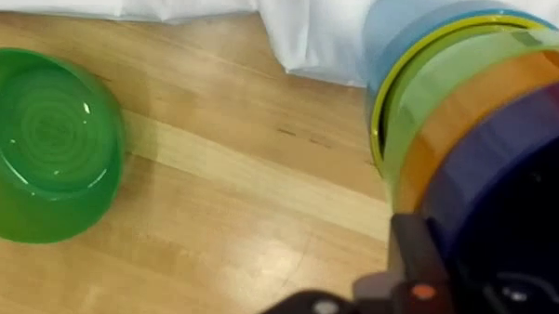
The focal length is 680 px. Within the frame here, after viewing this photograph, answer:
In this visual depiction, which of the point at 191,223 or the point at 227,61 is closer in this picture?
the point at 227,61

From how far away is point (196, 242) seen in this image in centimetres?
46.4

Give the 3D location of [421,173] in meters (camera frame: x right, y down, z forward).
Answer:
(0.038, 0.004, 0.179)

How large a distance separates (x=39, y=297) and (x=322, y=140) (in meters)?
0.23

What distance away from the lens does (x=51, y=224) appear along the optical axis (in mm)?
439

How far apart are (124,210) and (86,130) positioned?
0.192 ft

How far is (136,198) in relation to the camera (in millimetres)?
458

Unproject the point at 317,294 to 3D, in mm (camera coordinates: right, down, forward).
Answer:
(7, 24, 119)

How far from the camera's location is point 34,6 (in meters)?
0.42

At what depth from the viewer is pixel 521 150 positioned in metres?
0.14

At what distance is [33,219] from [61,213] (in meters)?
0.02

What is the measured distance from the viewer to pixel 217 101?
0.43 meters

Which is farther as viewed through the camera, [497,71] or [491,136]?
[497,71]

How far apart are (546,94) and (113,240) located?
1.202ft

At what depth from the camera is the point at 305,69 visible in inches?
15.34

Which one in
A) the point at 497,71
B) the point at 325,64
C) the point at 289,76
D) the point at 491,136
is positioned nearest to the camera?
the point at 491,136

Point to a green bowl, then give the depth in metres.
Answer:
(22, 144), 0.454 metres

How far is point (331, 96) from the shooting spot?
422 millimetres
